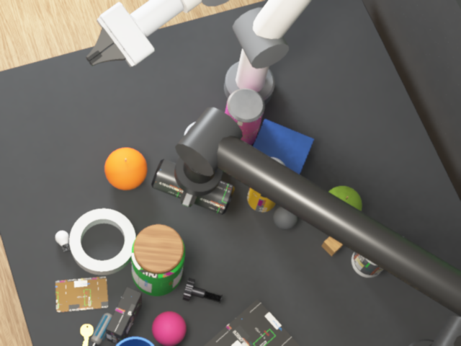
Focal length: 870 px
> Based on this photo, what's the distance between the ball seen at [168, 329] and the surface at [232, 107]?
Straight line: 39 centimeters.
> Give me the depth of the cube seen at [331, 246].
153 centimeters from the camera.
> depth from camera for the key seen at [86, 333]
Depth: 145 centimeters.
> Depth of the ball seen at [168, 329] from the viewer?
It's roughly 142 centimeters from the lens.
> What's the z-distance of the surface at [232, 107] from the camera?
That's 151 centimeters.
